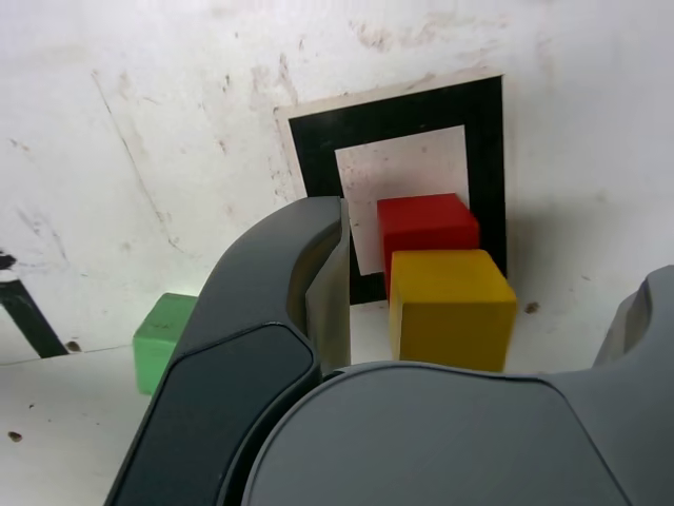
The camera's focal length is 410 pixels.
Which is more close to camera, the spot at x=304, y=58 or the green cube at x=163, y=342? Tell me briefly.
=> The spot at x=304, y=58, by the look of it.
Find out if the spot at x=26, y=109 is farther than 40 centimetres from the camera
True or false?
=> False.
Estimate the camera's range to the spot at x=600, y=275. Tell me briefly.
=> Around 21.3 centimetres.
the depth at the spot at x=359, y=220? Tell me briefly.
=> Depth: 20.4 centimetres.
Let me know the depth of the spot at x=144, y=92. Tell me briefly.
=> Close to 18.1 centimetres.
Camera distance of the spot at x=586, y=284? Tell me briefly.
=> The depth is 21.6 centimetres.
